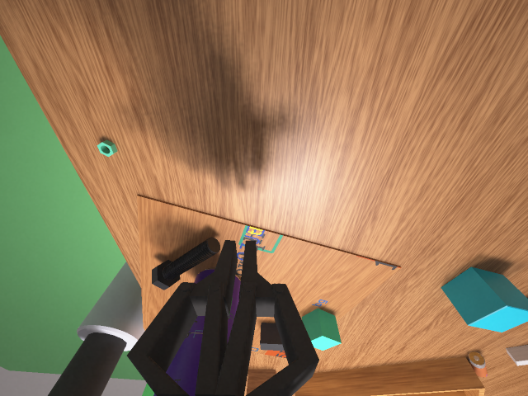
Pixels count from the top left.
The left/right gap between the gripper fingers and the cube at pixel (487, 300) measures 22.2 cm right.
Seen from the wrist camera, the bolt is offset from the fingertips by 6.2 cm left.
Measured along the approach axis, the fingertips are short of the block at pixel (322, 329) by 1.9 cm.
The left/right displacement of the block at pixel (270, 337) relative to the tool tip is 2.3 cm right.
The depth at the nut is 14.7 cm.
